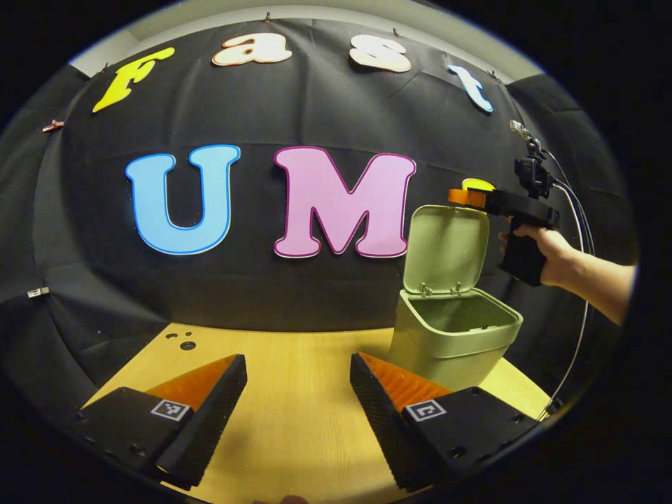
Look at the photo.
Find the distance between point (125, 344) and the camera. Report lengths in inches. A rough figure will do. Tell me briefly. Point (125, 344) sits 18 inches from the camera.
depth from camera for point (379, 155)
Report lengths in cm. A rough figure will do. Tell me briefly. Point (379, 155) appears at a camera distance of 52 centimetres.
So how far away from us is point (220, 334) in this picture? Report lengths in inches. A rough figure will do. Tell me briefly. From the viewpoint of this photo, point (220, 334) is 24 inches away.
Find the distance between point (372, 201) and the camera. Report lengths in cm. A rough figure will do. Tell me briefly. Along the camera's viewing axis, point (372, 201) is 55 centimetres out.
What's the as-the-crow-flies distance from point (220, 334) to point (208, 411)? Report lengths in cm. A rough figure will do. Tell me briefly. Going straight from point (220, 334) to point (208, 411) covers 67 centimetres.
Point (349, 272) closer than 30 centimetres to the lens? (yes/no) no
